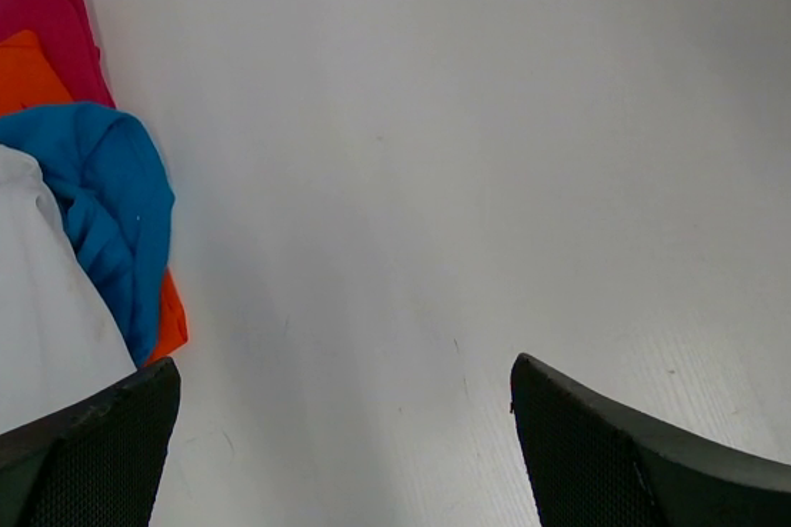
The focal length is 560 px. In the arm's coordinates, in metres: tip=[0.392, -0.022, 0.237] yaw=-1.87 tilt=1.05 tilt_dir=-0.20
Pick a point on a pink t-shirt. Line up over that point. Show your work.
Pink t-shirt: at (40, 2)
Spot straight below the gripper: (404, 382)
Offset right in the image ≈ -0.250 m
Offset up in the image ≈ 0.272 m
Image right, in the arm's axes = (cos(yaw), sin(yaw)) = (cos(-1.87), sin(-1.87)) = (-0.295, -0.956)
Image up, in the arm's axes = (-sin(yaw), cos(yaw)) = (0.956, -0.295)
Move = offset right × image right + offset up × image up = -0.250 × (-0.295, -0.956) + 0.272 × (0.956, -0.295) = (0.334, 0.159) m
Goal = tip + move = (0.392, -0.022) + (0.334, 0.159) = (0.726, 0.137) m
Length of the move = √(0.334² + 0.159²) = 0.370 m
Already lined up (within 0.02 m)? 0.370 ≥ 0.02, so no
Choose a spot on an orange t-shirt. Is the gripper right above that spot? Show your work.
Orange t-shirt: at (12, 80)
Spot straight below the gripper: (404, 382)
Offset right in the image ≈ -0.269 m
Offset up in the image ≈ 0.214 m
Image right, in the arm's axes = (cos(yaw), sin(yaw)) = (cos(-1.87), sin(-1.87)) = (-0.295, -0.956)
Image up, in the arm's axes = (-sin(yaw), cos(yaw)) = (0.956, -0.295)
Move = offset right × image right + offset up × image up = -0.269 × (-0.295, -0.956) + 0.214 × (0.956, -0.295) = (0.284, 0.194) m
Goal = tip + move = (0.392, -0.022) + (0.284, 0.194) = (0.676, 0.172) m
Length of the move = √(0.284² + 0.194²) = 0.344 m
Lined up (within 0.02 m)? 0.344 ≥ 0.02, so no
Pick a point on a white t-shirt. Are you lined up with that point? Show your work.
White t-shirt: at (3, 334)
Spot straight below the gripper: (404, 382)
Offset right in the image ≈ -0.237 m
Offset up in the image ≈ 0.029 m
Image right, in the arm's axes = (cos(yaw), sin(yaw)) = (cos(-1.87), sin(-1.87)) = (-0.295, -0.956)
Image up, in the arm's axes = (-sin(yaw), cos(yaw)) = (0.956, -0.295)
Move = offset right × image right + offset up × image up = -0.237 × (-0.295, -0.956) + 0.029 × (0.956, -0.295) = (0.098, 0.218) m
Goal = tip + move = (0.392, -0.022) + (0.098, 0.218) = (0.490, 0.196) m
Length of the move = √(0.098² + 0.218²) = 0.239 m
Lined up (within 0.02 m)? 0.239 ≥ 0.02, so no
